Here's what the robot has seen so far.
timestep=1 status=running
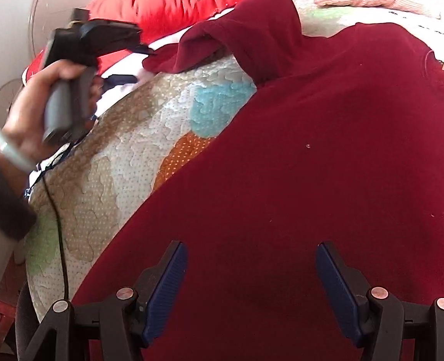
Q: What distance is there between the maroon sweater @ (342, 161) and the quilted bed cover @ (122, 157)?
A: 211 mm
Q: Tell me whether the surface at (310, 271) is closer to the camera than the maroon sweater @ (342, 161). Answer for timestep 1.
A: Yes
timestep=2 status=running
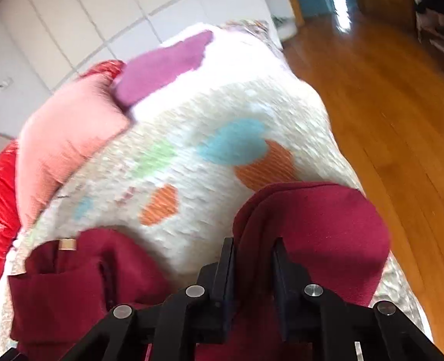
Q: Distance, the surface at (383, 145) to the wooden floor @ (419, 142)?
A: 173 mm
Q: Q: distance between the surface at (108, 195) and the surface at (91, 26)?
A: 1941 mm
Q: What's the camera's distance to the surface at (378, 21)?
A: 1595 mm
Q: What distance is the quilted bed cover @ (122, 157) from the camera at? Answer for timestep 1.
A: 240 mm
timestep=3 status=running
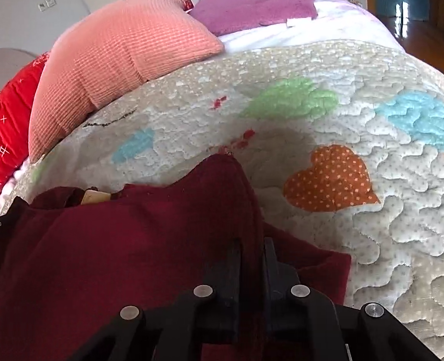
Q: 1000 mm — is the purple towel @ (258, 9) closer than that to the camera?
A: Yes
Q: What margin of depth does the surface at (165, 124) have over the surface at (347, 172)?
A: 122 mm
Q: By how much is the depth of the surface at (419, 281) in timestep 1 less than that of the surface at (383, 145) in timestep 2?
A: 722 mm
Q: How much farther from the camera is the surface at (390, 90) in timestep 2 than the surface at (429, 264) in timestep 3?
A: 884 mm
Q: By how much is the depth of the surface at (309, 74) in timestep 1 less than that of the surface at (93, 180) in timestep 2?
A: 228 mm
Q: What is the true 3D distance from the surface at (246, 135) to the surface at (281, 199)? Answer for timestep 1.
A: 66 mm
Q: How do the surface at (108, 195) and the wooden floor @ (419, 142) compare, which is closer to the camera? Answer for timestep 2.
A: The surface at (108, 195)
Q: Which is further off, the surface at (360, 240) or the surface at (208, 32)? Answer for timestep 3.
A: The surface at (208, 32)
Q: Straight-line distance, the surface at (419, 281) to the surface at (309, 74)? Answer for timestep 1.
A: 205 mm
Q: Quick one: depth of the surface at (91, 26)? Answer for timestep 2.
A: 1465 mm
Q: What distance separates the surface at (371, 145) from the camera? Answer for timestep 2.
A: 840 mm
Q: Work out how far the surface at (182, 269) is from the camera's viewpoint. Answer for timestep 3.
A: 131 mm
